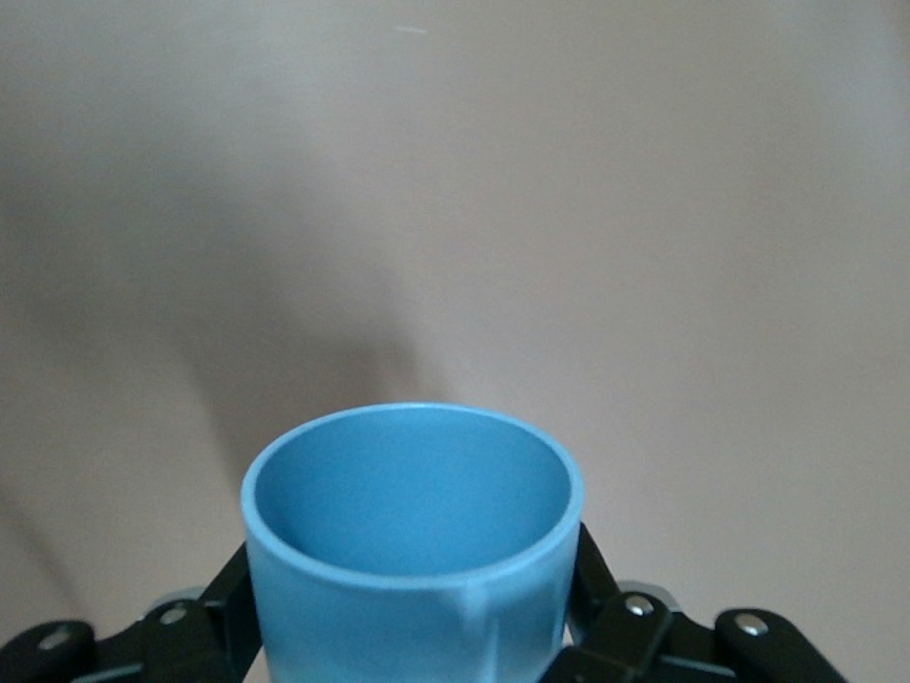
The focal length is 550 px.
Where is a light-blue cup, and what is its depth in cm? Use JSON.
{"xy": [413, 527], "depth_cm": 17.4}
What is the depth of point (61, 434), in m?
0.216
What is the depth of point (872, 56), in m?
0.284
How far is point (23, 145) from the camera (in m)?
0.209
